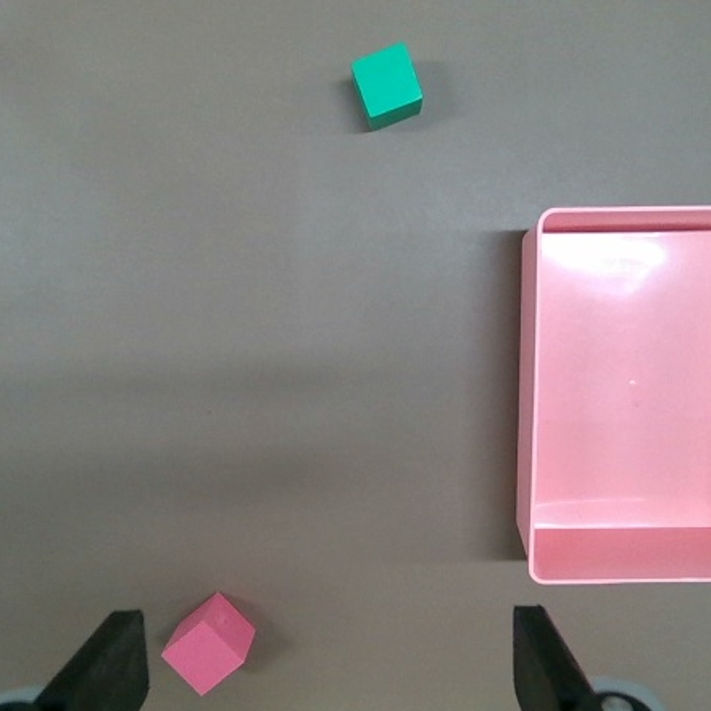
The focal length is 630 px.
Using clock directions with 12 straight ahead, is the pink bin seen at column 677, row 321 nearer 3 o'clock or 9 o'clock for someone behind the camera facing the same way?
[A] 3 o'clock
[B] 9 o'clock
[A]
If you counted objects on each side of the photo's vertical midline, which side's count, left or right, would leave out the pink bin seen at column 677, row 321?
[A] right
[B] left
[B]
